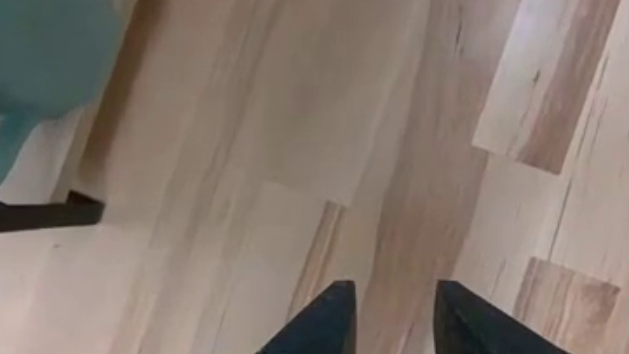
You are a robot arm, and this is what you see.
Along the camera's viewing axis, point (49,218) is 24 centimetres out.
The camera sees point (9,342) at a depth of 29 centimetres.
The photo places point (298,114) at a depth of 28 centimetres.
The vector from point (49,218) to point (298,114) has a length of 12 centimetres.
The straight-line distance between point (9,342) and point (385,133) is 21 centimetres.
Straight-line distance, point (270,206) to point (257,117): 4 centimetres.
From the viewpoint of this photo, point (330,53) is 28 centimetres away.
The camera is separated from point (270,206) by 28 centimetres.
